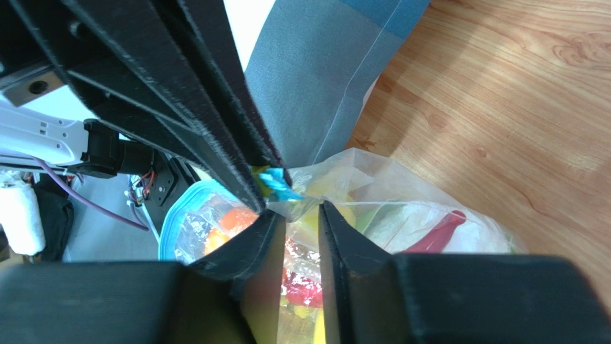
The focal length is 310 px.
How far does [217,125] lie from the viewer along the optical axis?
0.315ft

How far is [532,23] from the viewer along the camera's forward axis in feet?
0.85

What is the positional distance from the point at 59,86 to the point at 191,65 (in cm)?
6.5

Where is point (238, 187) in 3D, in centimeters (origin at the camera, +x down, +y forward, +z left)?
(0.6, 11.2, 2.3)

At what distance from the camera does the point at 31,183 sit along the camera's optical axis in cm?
84.3

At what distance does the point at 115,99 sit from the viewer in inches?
4.87

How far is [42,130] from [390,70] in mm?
449

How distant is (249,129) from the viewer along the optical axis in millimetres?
105

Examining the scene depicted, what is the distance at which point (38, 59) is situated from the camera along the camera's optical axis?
4.30 inches

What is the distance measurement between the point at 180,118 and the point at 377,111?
26.8cm

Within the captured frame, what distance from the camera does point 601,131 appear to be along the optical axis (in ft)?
0.74

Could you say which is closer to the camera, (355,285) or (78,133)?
(355,285)

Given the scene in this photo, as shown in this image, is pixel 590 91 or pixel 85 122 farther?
pixel 85 122

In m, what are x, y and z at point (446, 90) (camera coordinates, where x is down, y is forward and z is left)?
(-0.078, 0.295, -0.139)

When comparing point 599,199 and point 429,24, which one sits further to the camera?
point 429,24

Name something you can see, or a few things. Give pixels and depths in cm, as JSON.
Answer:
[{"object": "strip", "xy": [276, 182], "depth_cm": 11.3}]

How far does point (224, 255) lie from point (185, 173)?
0.48m

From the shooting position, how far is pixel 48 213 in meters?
0.83
